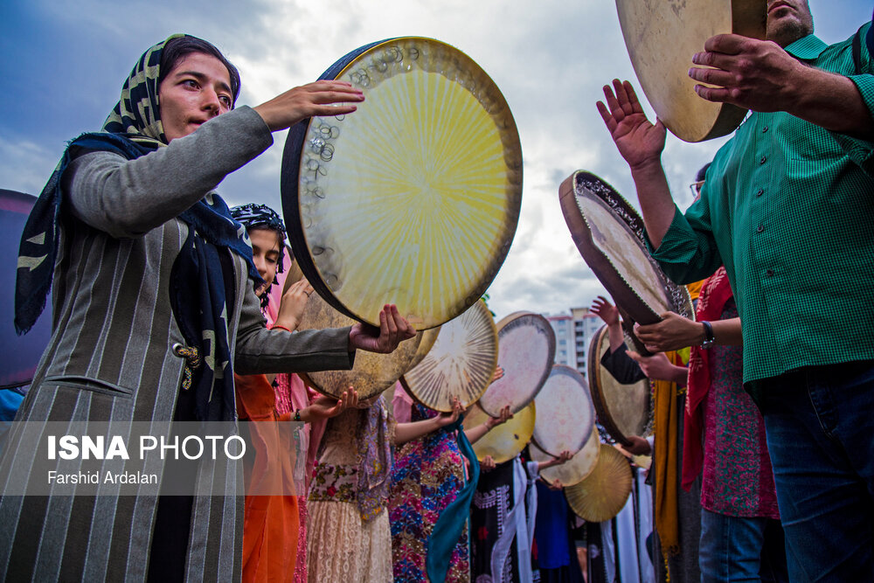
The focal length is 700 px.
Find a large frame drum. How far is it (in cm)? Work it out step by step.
Pixel: (405, 183)
Edge pixels: (378, 322), (431, 39)
Span in pixels = √((431 - 378)² + (322 - 39)²) = 288 px
True span ≈ 52.0 cm
Distance = focal length · true span / span in pixels = 700 · 52.0 / 288 = 126.4 cm
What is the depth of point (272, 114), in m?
1.048
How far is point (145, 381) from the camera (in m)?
1.001
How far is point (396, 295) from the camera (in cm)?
124.4
